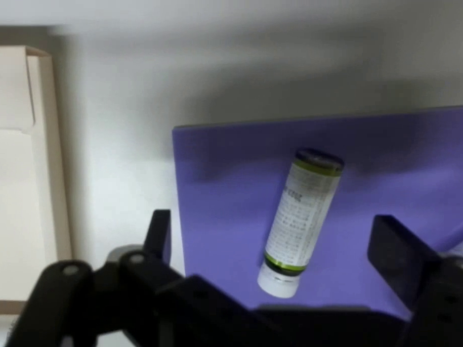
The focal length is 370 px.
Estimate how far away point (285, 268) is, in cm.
20.5
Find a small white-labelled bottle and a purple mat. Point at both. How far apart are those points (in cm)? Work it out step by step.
Small white-labelled bottle: pixel (301, 218), depth ≈ 19.1 cm
Purple mat: pixel (220, 202), depth ≈ 20.6 cm
Offset in the image plane ≈ 4.2 cm
Depth offset = 20.6 − 19.1 = 1.5 cm
Distance = √(offset in the image plane² + depth offset²) = √(4.2² + 1.5²) = 4.5 cm
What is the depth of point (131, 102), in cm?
18.7
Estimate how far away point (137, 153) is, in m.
0.196
